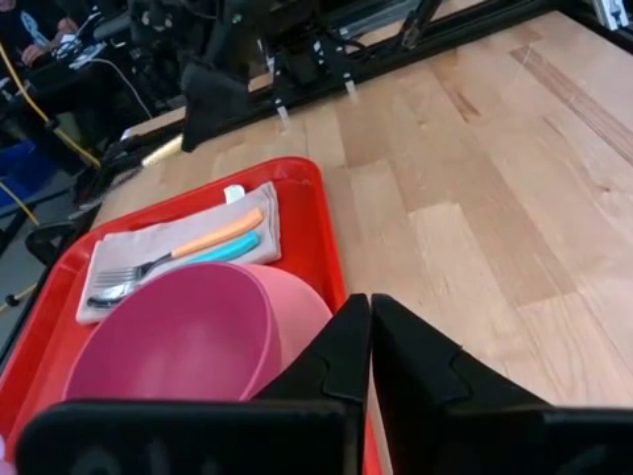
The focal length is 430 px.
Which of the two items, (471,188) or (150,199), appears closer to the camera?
(471,188)

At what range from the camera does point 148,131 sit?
77.7 centimetres

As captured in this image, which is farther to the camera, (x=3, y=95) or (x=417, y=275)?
(x=3, y=95)

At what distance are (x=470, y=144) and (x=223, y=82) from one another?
0.26m

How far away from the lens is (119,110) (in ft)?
8.22

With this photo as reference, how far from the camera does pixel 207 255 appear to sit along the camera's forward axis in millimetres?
454

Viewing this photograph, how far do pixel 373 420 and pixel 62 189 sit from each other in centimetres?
325.4

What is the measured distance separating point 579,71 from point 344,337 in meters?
0.53

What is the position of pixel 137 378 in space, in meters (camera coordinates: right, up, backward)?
(-0.135, -0.106, -0.319)

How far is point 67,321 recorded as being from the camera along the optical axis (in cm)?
47.7

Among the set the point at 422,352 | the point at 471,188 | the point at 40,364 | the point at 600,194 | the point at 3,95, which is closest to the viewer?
the point at 422,352

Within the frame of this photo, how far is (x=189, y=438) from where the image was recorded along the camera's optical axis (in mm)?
36

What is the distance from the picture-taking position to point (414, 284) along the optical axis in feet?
1.16

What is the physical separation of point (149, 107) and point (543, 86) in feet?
6.62

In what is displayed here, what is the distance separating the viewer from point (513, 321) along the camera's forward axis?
0.30 metres

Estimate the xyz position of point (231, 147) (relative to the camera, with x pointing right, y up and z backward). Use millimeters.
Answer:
(-128, 136, -644)

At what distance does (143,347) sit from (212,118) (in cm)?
22.5

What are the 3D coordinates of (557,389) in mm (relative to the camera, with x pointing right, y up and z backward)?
(147, -93, -259)

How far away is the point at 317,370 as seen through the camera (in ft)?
0.22

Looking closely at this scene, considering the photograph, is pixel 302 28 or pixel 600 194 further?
pixel 302 28

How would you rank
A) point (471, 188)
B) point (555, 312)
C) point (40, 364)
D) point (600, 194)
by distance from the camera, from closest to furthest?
point (555, 312), point (600, 194), point (471, 188), point (40, 364)

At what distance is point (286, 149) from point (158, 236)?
0.20 metres

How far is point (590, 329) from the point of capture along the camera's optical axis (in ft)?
0.91
